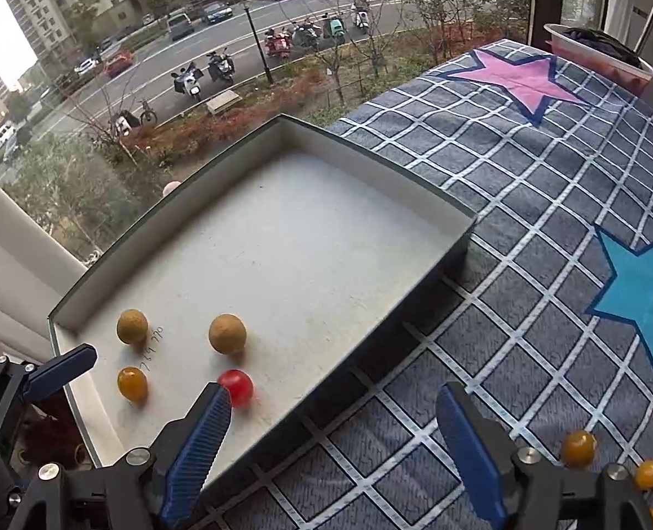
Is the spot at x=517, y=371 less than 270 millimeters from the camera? Yes
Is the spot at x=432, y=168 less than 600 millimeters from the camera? Yes
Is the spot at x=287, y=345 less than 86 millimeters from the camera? No
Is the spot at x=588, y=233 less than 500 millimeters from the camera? Yes
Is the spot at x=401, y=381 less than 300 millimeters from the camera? Yes
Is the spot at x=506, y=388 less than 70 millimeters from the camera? No
